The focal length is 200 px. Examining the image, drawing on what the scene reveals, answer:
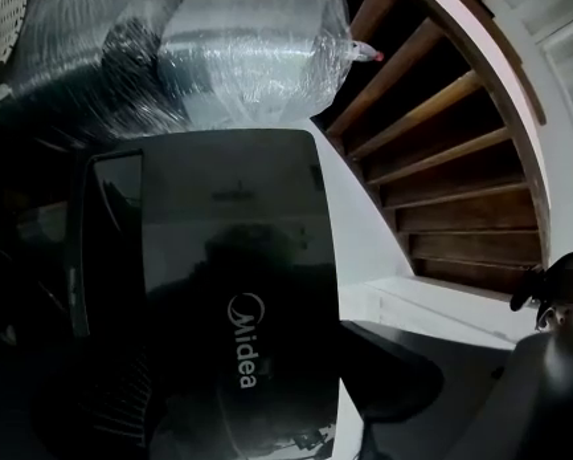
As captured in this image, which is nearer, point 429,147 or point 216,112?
point 216,112

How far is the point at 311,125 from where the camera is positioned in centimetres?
164.1

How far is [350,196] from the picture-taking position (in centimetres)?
172.0

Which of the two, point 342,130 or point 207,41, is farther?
point 342,130

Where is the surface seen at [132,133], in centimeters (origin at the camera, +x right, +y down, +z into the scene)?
(-44.0, -29.0, 44.4)

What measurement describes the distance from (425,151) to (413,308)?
138.4 cm

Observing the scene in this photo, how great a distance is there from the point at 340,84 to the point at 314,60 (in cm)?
11.9

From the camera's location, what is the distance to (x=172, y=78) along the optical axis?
305mm

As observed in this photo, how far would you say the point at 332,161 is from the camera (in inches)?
66.37

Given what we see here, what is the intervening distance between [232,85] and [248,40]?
0.348ft

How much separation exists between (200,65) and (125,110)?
0.757ft

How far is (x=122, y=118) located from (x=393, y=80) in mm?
1336

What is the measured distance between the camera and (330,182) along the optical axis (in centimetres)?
168.6

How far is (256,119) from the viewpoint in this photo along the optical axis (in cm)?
52.9

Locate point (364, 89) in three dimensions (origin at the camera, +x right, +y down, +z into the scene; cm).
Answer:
(50.6, -84.6, 106.7)

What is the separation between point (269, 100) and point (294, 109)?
0.098 meters

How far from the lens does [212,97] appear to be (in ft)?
1.277

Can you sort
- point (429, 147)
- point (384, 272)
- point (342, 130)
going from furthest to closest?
1. point (384, 272)
2. point (342, 130)
3. point (429, 147)

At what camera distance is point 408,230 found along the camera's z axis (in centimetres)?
163.4

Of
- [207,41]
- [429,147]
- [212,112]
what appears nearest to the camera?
[207,41]

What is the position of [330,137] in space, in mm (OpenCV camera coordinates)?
(394, -794, 1650)

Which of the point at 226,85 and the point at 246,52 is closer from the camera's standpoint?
the point at 246,52

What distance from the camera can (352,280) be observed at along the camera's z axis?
1789mm
